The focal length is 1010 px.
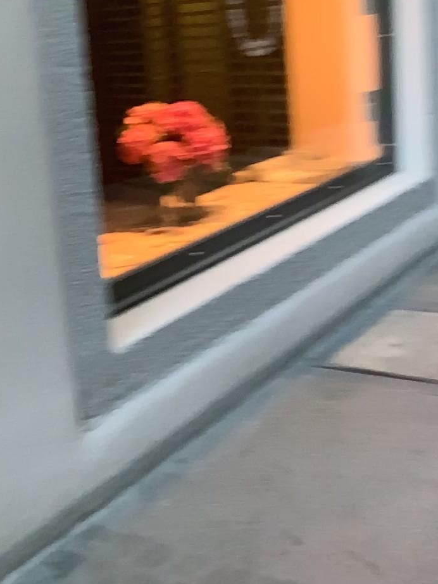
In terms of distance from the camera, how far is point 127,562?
229 centimetres

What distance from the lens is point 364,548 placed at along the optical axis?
230cm

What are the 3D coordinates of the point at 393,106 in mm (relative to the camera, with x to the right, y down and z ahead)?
(761, -810, 4411)

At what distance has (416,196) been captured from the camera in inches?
172

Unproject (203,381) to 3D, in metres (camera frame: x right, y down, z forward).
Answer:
(-0.05, 0.25, 2.93)

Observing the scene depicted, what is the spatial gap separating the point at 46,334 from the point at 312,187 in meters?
1.78

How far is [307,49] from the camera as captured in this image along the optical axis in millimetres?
4493

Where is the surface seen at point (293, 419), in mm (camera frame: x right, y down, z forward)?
(213, 365, 2975)

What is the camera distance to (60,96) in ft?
7.48

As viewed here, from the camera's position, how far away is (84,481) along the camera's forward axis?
2.47 m

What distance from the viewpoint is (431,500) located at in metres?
2.48

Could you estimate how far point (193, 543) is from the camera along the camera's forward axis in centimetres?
236

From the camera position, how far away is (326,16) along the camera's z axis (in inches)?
174
